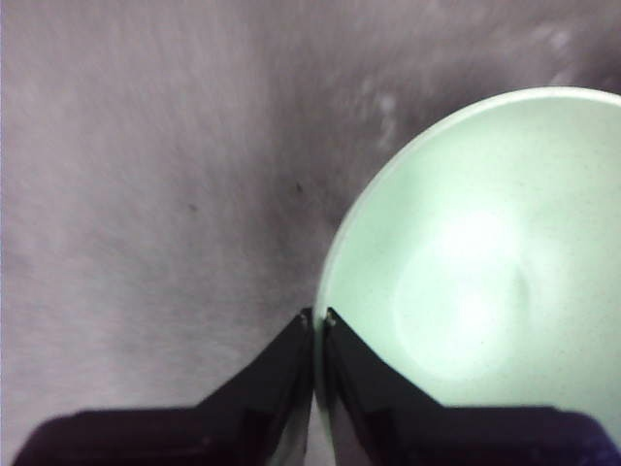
Distance (the point at (371,320), the green bowl near (475,282)):
4.6 cm.
depth diff the point at (290,49) - the green bowl near (475,282):
13.5 cm.
the point at (481,15) z-depth:
30.7 cm.
the point at (311,115) camera depth:
30.6 cm.
lens-to-point at (233,102) distance:
31.1 cm.
the point at (96,61) distance from viewpoint:
32.4 cm.
